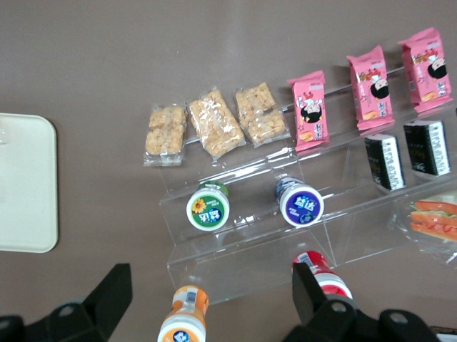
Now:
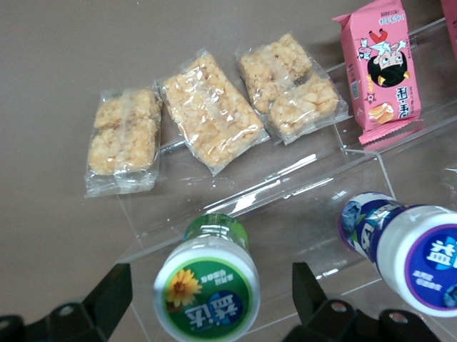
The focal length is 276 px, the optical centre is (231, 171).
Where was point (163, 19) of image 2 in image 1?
[192, 63]
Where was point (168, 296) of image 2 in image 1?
[193, 208]
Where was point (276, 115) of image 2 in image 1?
[251, 131]
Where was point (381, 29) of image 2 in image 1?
[310, 92]
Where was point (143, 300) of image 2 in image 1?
[166, 228]
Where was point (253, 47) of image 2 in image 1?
[244, 87]
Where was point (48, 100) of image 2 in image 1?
[118, 105]
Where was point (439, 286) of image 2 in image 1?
[298, 214]
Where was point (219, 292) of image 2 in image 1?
[213, 208]
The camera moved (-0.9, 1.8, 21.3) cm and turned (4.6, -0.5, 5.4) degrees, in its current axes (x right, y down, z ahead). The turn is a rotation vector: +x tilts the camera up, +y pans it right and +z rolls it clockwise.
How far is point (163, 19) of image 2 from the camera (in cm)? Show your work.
Match in image 1: (192, 63)
Lens distortion: small
Corrected for the turn = (192, 63) rotated by (-4.6, 0.5, -5.4) degrees = (187, 92)
Disparity in y = 92 − 19 = 73 px
Pixels from centre = 92 − 171 = -79 px
Depth = (focal length × move down − pixels from centre × move ahead) / disparity = (276 × 1.8 − (-79) × 21.3) / 73 = (496.8 − (-1682.7)) / 73 = 2179.5 / 73 = 29.9 cm
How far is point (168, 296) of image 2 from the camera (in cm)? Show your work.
Match in image 1: (193, 208)
Lens distortion: small
Corrected for the turn = (193, 208) rotated by (-4.6, 0.5, -5.4) degrees = (200, 234)
Disparity in y = 234 − 296 = -62 px
Pixels from centre = 234 − 171 = 63 px
Depth = (focal length × move down − pixels from centre × move ahead) / disparity = (276 × 1.8 − 63 × 21.3) / (-62) = (496.8 − 1341.9) / (-62) = -845.1 / (-62) = 13.6 cm
